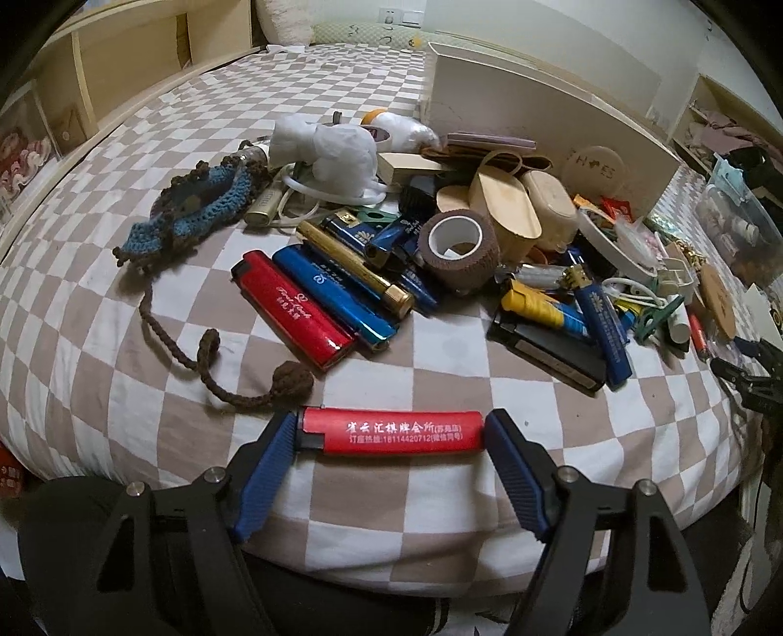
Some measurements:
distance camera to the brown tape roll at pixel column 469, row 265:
14.2 cm
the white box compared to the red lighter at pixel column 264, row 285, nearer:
The red lighter
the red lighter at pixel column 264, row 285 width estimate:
2.0 cm
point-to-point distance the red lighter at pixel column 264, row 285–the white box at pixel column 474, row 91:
23.9 cm
